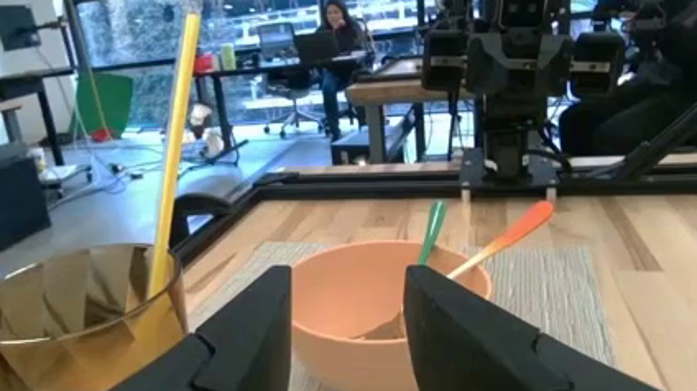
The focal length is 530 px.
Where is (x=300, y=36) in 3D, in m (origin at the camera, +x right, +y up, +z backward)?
(-0.360, 1.150, -3.860)

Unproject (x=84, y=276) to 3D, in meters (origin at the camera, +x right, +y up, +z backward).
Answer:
(-0.128, -0.039, -0.247)

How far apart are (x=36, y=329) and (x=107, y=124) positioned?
5404 mm

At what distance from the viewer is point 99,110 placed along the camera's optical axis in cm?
506.8

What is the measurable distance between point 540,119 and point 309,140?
12.701 feet

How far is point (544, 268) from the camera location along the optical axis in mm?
528

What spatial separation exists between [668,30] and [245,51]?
333.3 cm

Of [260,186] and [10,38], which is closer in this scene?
[260,186]

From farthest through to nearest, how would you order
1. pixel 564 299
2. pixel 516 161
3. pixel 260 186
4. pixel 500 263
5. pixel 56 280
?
pixel 260 186 > pixel 516 161 > pixel 500 263 > pixel 564 299 > pixel 56 280

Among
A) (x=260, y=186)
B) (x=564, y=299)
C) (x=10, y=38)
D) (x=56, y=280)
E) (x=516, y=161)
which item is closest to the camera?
(x=56, y=280)

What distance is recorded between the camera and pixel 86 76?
16.387ft

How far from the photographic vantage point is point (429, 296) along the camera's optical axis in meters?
0.091

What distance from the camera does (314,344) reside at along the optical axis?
0.315m

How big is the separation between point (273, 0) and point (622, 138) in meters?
3.478

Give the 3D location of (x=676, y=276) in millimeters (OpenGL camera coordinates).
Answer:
(288, -72, -491)

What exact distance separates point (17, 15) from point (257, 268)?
3988 millimetres

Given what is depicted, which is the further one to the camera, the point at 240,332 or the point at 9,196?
the point at 9,196

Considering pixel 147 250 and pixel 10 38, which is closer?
pixel 147 250

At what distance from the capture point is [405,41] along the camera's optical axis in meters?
4.425

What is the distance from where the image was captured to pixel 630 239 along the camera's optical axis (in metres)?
0.573

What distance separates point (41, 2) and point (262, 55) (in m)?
2.091

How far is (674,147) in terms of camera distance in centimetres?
67.5

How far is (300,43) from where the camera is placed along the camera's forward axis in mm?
3869
